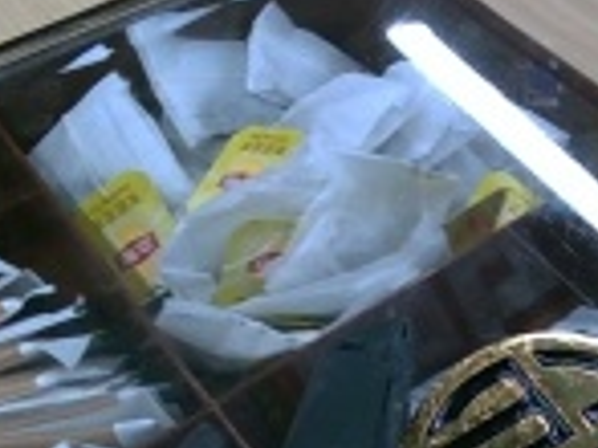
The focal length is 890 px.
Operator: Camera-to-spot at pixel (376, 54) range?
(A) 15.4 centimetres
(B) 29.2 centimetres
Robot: B
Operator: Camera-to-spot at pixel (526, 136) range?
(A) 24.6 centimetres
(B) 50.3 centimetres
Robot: A
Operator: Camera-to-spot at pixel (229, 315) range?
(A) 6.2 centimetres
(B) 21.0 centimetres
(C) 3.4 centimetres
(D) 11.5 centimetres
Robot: B
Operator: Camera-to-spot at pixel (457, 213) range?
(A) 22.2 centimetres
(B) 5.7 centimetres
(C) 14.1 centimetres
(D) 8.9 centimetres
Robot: A
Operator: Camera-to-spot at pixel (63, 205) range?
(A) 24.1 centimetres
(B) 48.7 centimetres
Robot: A
